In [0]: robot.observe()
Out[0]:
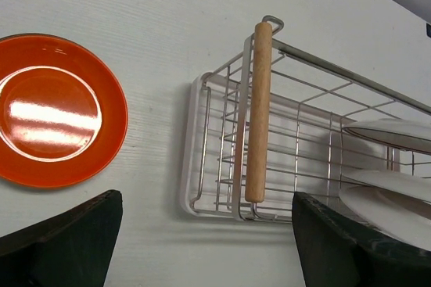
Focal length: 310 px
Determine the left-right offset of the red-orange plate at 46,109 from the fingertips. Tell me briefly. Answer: From here, 17.2 centimeters to the left.
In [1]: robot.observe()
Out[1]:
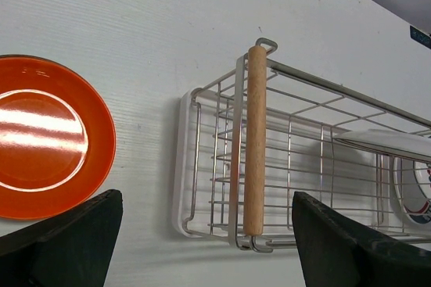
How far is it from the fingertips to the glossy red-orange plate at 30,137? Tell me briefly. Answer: Looks like 23.6 centimeters.
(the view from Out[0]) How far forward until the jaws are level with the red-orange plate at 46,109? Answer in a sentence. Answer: That'd be 16.1 centimeters.
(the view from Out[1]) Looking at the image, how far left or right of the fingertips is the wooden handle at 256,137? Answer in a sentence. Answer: That's 3.4 centimeters to the right.
